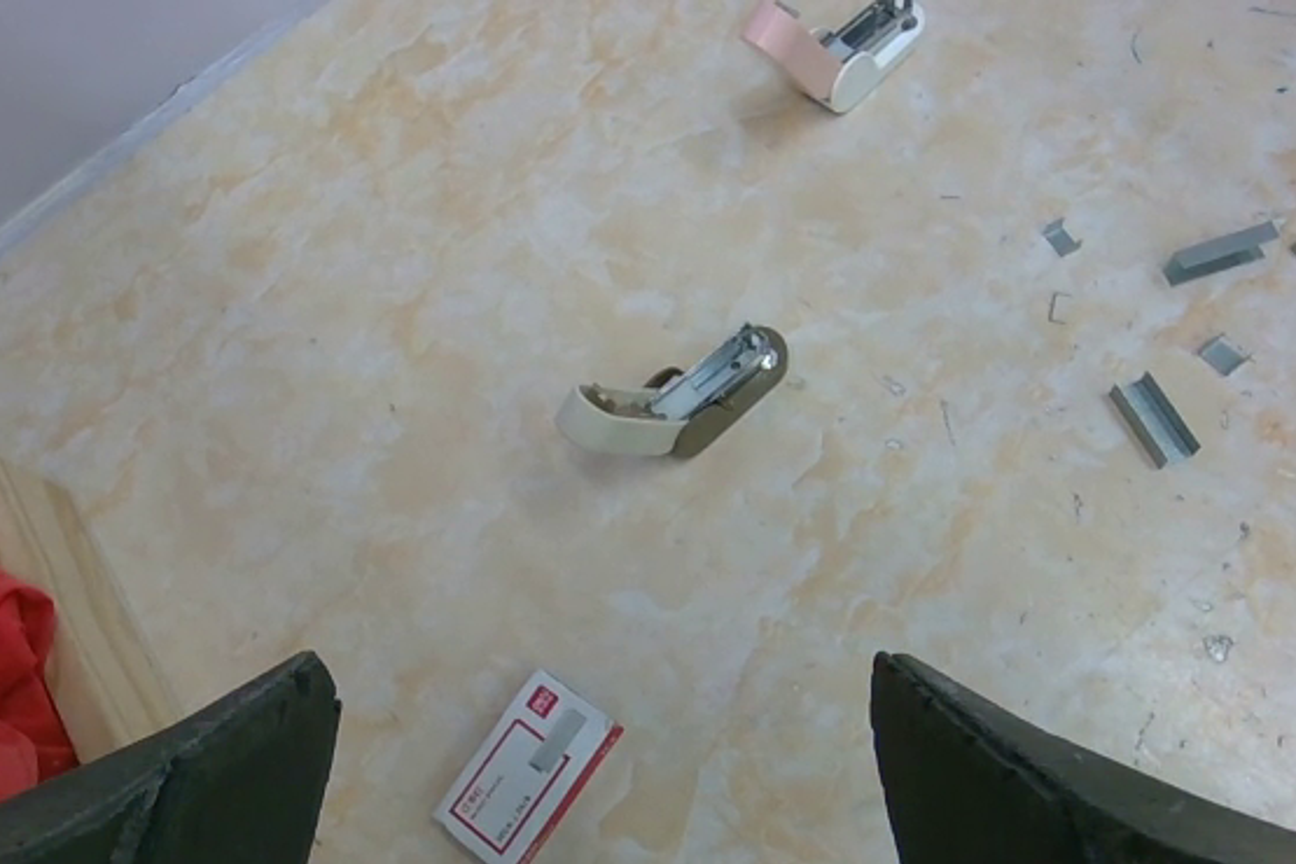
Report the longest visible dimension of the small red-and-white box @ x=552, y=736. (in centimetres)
It's 6.8 cm long.
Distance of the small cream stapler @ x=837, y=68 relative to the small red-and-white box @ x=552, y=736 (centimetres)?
That's roughly 30.0 cm.
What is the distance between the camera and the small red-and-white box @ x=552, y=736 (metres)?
Close to 0.336 m.
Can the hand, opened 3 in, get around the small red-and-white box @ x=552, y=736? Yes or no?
Yes
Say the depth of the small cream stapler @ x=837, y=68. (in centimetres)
Around 38.1 cm.
